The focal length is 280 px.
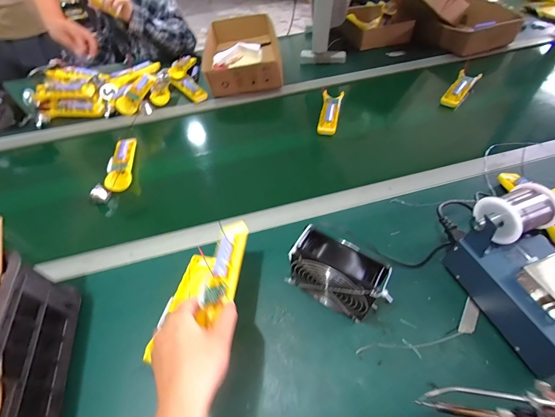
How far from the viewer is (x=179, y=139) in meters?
1.320

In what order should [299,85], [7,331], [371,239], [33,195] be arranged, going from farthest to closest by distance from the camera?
1. [33,195]
2. [299,85]
3. [371,239]
4. [7,331]

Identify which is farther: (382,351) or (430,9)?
(430,9)

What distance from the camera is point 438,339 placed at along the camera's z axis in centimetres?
38.9

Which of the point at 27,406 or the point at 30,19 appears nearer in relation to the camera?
the point at 27,406

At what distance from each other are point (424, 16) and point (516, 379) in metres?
0.953

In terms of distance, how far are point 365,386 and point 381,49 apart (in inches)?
38.70

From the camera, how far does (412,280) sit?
44.3 centimetres

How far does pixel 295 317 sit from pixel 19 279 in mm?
367

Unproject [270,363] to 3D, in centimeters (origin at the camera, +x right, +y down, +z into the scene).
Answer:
(-0.9, 21.4, 38.7)

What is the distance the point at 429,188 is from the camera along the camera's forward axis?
539 millimetres

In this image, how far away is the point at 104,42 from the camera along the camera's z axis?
109.6cm

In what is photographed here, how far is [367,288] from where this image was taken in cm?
33.2

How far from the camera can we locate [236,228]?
0.424m

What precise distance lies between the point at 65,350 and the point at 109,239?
35.55 inches

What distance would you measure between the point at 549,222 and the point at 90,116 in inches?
39.90

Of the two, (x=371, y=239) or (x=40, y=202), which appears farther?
(x=40, y=202)

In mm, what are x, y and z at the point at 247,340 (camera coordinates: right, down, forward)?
(-44, 192, 407)

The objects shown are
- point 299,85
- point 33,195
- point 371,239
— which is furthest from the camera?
point 33,195

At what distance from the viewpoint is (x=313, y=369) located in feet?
1.240

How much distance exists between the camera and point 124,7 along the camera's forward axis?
79.9cm

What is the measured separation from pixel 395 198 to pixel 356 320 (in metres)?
0.251

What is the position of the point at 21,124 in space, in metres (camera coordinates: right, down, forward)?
(-0.703, -0.231, 0.769)
